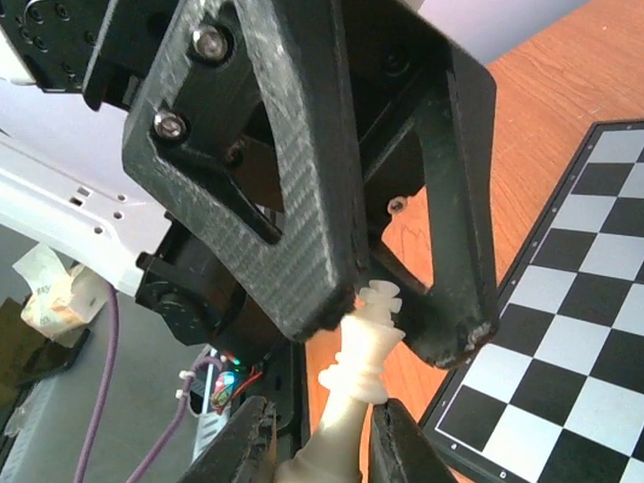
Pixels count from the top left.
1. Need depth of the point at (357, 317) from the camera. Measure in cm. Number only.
9.1
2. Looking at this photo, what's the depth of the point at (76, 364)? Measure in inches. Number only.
27.6
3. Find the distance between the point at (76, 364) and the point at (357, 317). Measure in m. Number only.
0.738
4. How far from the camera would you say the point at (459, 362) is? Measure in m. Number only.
0.090
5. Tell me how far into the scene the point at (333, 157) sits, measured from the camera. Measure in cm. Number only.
7.4
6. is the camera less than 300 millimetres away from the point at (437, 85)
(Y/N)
Y.
